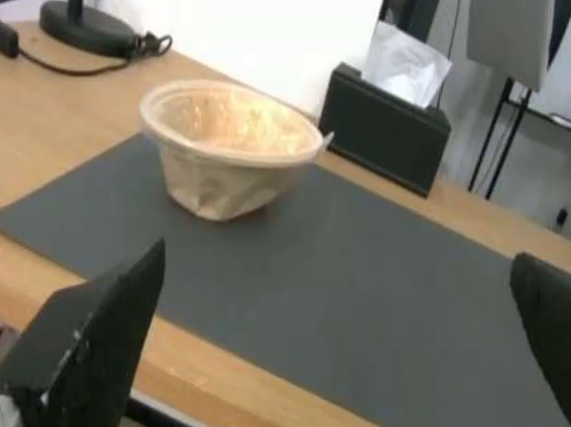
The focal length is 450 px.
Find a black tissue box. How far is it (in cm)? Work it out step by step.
Pixel: (391, 136)
Endpoints: (325, 101), (440, 158)
Span in the image = √((440 − 325)² + (158 − 101)²) = 128 px
Actual span ≈ 19.3 cm
Depth = focal length × actual span ÷ span in the image = 450 × 19.3 ÷ 128 = 67.9 cm
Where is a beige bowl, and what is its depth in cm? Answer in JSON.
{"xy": [217, 168], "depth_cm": 37.8}
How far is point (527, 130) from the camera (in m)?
2.73
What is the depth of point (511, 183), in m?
2.85
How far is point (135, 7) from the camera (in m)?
0.87
